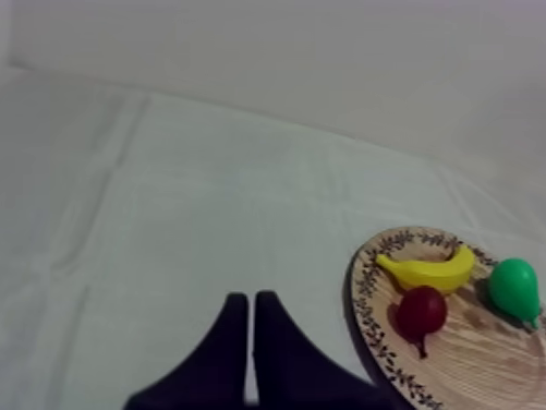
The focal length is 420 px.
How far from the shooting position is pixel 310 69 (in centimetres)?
66.1

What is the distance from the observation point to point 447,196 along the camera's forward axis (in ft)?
2.19

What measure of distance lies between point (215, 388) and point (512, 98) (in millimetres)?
843

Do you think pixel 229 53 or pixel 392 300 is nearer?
pixel 392 300

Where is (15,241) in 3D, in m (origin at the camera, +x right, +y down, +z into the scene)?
(-0.232, 0.033, 0.330)

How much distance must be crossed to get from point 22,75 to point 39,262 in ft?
1.40

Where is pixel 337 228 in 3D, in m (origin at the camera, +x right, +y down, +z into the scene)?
(0.076, 0.028, 0.496)

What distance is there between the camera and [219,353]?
0.08m

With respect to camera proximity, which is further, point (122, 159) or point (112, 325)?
point (122, 159)

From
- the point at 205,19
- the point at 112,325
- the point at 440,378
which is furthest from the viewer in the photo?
the point at 205,19

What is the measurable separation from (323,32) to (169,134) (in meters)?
0.29

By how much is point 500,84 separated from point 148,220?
2.225 ft

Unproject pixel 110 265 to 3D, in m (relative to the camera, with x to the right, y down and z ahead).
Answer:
(-0.142, 0.053, 0.348)

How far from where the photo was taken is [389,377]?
1.063 feet

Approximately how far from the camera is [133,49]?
0.61 m

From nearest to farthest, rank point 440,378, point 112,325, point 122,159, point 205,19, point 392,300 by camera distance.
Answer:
point 112,325 → point 440,378 → point 392,300 → point 122,159 → point 205,19

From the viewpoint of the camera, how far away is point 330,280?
1.378 ft

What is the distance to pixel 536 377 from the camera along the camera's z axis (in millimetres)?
373

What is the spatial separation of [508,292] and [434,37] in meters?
0.44

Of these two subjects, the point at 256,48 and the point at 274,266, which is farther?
the point at 256,48

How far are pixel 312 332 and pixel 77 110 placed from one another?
43.6 centimetres

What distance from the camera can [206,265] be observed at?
38.8 cm

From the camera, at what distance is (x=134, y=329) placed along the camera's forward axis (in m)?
0.30
